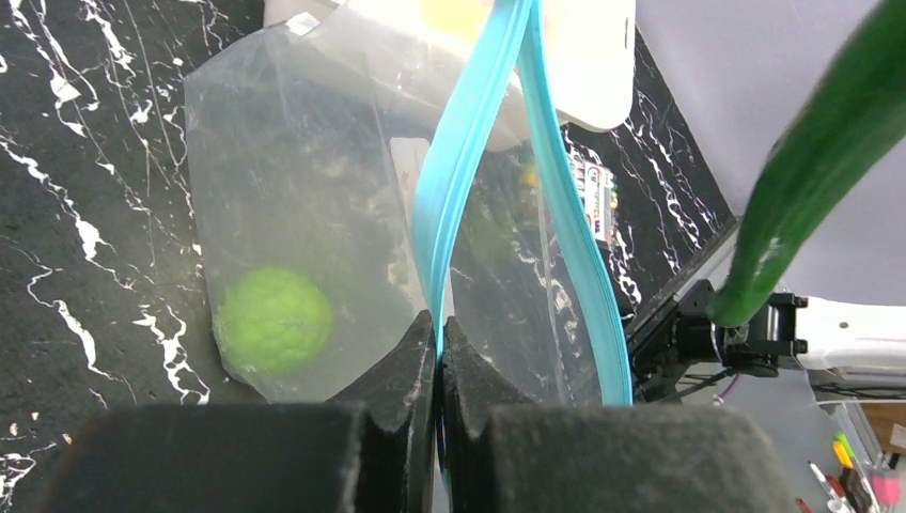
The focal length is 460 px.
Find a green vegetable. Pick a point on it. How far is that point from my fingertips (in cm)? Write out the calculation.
Where the fingertips would meet: pixel (438, 319), depth ≈ 14.9 cm
Green vegetable: pixel (259, 330), depth ≈ 32.9 cm
Forward = object depth - fingertip depth = 32.9 - 14.9 = 18.0 cm
Right of the fingertips ≈ -13.0 cm
Down from the fingertips ≈ 3.1 cm
Total distance = √(forward² + right² + down²) = √(18.0² + (-13.0)² + 3.1²) = 22.4 cm
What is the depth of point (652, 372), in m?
0.55
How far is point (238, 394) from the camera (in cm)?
34.7
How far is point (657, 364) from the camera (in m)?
0.56
